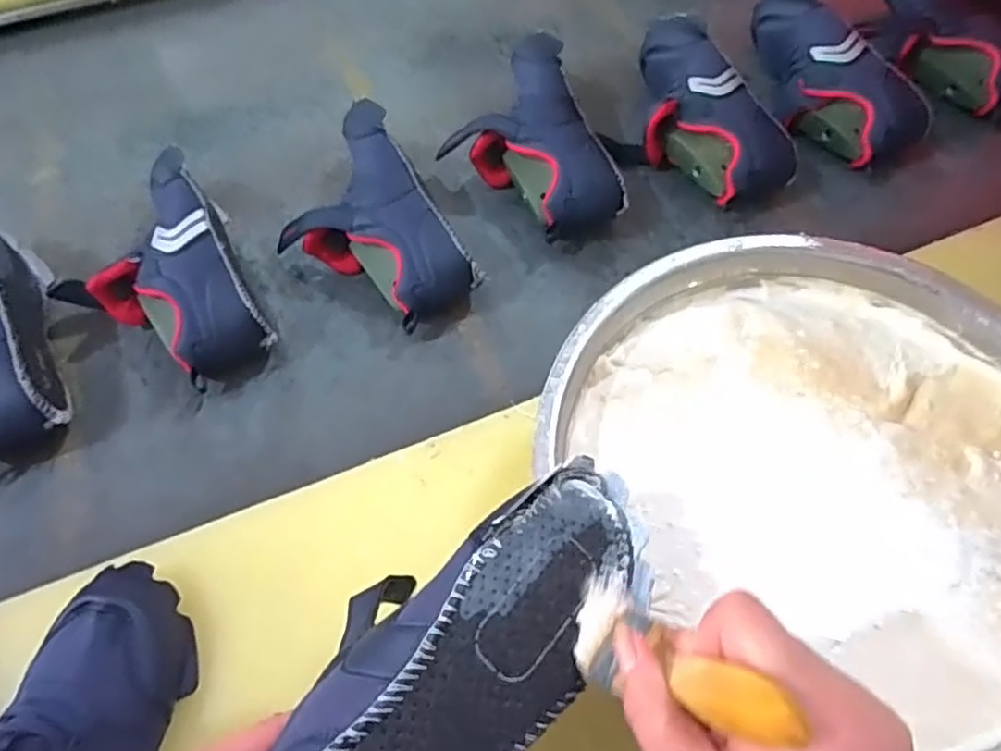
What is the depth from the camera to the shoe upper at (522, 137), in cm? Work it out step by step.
Opposite edges: (481, 115), (618, 215)
Real span parallel to the image plane: about 17.2 cm
Apparent span = sqrt((618 - 481)^2 + (215 - 115)^2) = 170 px
Focal length: about 670 px
Distance from the camera = focal length * real span / apparent span = 670 * 17.2 / 170 = 67.8 cm
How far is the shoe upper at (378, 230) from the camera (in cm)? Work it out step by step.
Opposite edges: (311, 209), (461, 302)
Real span parallel to the image plane: about 16.5 cm
Apparent span = sqrt((461 - 311)^2 + (302 - 209)^2) = 176 px
Distance from the camera = focal length * real span / apparent span = 670 * 16.5 / 176 = 62.8 cm
